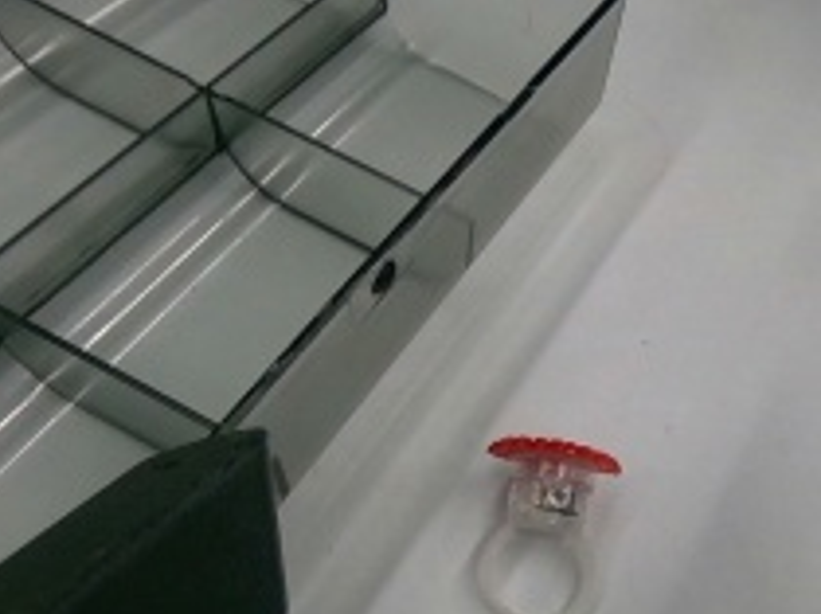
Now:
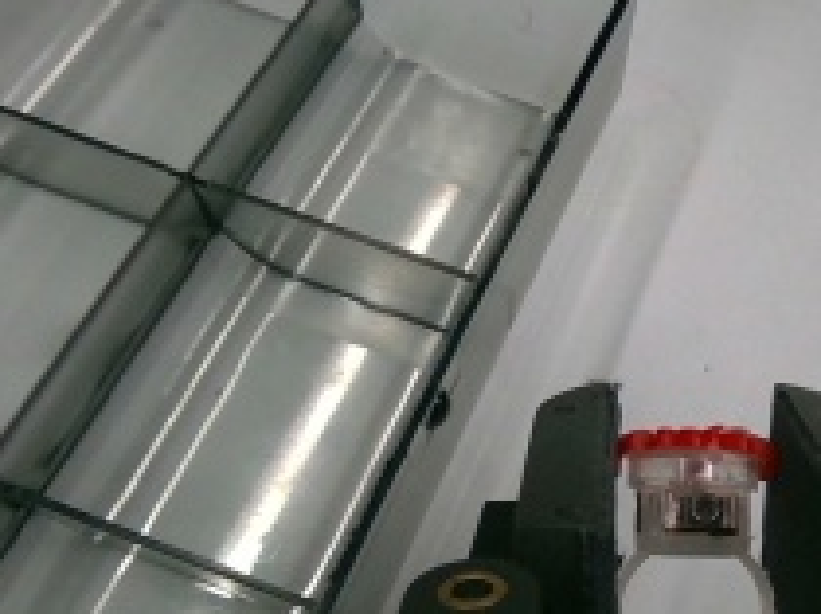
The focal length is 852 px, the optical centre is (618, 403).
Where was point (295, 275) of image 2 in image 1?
[279, 200]
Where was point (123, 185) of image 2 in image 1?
[145, 96]
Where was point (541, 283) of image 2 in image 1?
[502, 247]
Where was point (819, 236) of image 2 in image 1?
[759, 251]
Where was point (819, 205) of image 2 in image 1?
[763, 226]
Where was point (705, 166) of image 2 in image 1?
[667, 179]
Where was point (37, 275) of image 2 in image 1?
[49, 165]
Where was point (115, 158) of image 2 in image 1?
[144, 65]
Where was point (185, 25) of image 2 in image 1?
out of view
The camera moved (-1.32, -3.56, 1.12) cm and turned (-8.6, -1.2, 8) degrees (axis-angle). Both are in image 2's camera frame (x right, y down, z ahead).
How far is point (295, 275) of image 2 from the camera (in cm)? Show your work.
Same point in image 1: (279, 200)
Lens distortion: small
Without the rotation = (279, 200) rotated by (8.6, 1.2, -8) degrees = (250, 113)
Parallax in y = 113 - 275 = -162 px
Pixels from centre = 113 - 403 = -290 px
Depth = (focal length * move down - pixels from centre * move ahead) / parallax = (852 * (-3.56) - (-290) * 1.12) / (-162) = (-3033.12 - (-324.8)) / (-162) = -2708.32 / (-162) = 16.7 cm
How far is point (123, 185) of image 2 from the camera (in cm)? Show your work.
Same point in image 1: (145, 96)
Lens distortion: small
Without the rotation = (145, 96) rotated by (8.6, 1.2, -8) degrees = (91, 21)
Parallax in y = 21 - 185 = -164 px
Pixels from centre = 21 - 403 = -382 px
Depth = (focal length * move down - pixels from centre * move ahead) / parallax = (852 * (-3.56) - (-382) * 1.12) / (-164) = (-3033.12 - (-427.84)) / (-164) = -2605.28 / (-164) = 15.9 cm
